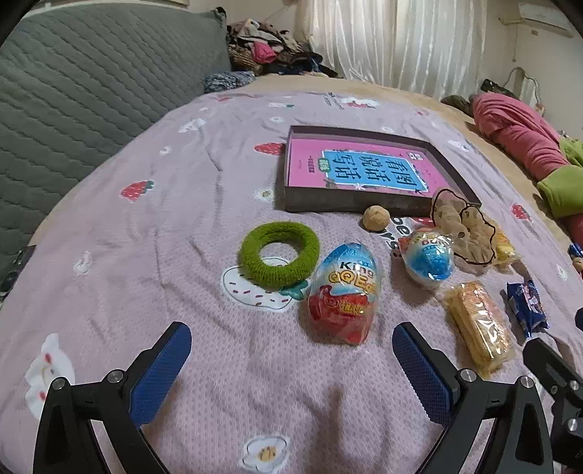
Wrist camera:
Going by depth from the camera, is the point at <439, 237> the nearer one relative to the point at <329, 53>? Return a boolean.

true

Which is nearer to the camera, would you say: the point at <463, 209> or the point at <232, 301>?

the point at <232, 301>

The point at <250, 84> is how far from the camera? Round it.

44 inches

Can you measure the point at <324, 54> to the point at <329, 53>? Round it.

2 inches

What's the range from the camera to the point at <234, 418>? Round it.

5 inches

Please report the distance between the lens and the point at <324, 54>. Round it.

75 inches

